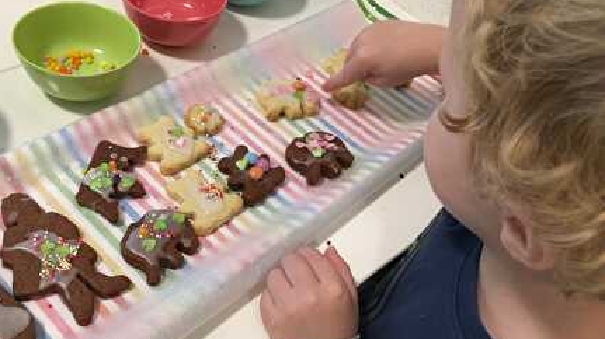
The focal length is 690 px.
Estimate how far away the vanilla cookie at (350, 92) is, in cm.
94.3
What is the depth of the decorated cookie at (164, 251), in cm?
69.7
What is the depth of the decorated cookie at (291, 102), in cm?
91.0
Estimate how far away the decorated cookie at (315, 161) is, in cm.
83.5
